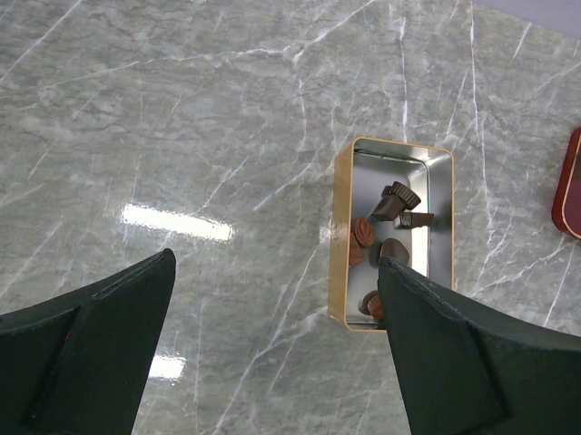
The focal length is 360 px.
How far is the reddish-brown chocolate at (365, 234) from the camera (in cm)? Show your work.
Physical size ≈ 3.4 cm
Edges: (357, 218), (371, 246)
Apparent size = √((371 - 357)² + (246 - 218)²) = 31 px
Depth = focal length · physical size / apparent size = 360 · 3.4 / 31 = 39.5 cm
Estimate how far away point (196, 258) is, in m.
0.358
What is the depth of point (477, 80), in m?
0.452
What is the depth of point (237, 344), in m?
0.355
